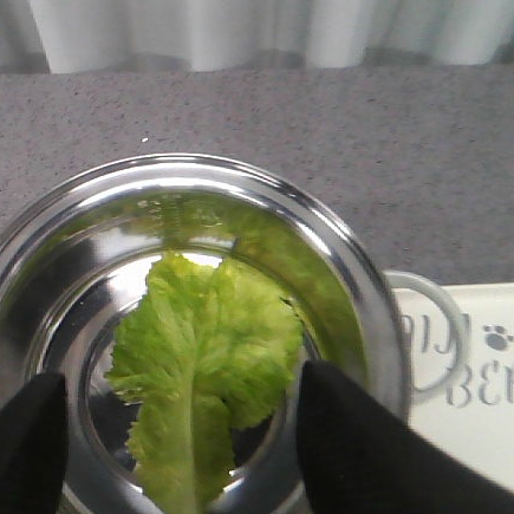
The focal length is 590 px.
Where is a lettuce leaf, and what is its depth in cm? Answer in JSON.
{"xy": [206, 351], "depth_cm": 35.8}
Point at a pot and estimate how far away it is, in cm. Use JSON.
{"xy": [43, 304], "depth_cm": 36.4}
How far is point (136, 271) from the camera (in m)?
0.40
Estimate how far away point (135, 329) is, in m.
0.38
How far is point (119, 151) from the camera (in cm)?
52.7
